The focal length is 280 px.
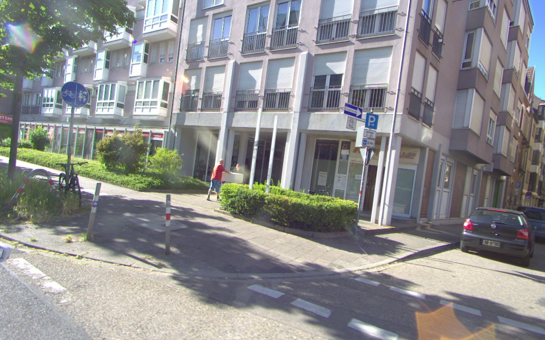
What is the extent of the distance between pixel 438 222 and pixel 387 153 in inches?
184

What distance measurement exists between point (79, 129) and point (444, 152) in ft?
81.5

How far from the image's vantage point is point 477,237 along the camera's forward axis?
8.17 meters

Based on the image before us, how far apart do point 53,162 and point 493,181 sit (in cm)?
3002

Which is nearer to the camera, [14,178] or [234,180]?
[14,178]

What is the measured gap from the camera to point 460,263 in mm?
7174

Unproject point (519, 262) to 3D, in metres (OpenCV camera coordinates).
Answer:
(7.20, 2.41, 8.23)

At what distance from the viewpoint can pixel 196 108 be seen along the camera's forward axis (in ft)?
51.4

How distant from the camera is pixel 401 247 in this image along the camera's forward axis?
760 centimetres

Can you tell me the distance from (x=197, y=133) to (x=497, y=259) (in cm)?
1585

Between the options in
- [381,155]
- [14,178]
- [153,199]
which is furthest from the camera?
[381,155]

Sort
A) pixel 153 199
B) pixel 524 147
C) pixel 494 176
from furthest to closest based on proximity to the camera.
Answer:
pixel 524 147
pixel 494 176
pixel 153 199

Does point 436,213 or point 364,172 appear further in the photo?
point 436,213

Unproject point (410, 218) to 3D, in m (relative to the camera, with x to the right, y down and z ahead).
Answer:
(6.02, 1.75, 12.29)

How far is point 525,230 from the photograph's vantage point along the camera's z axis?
300 inches

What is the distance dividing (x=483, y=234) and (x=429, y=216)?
4.96 metres

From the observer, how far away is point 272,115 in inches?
508

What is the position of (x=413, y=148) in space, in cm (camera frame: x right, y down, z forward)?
(607, -121, 1218)

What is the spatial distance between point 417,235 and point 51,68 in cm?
1554

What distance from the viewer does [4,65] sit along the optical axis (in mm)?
10649

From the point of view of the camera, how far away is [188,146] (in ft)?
57.6

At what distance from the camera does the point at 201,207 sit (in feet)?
30.0

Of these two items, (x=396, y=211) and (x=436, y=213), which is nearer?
(x=396, y=211)
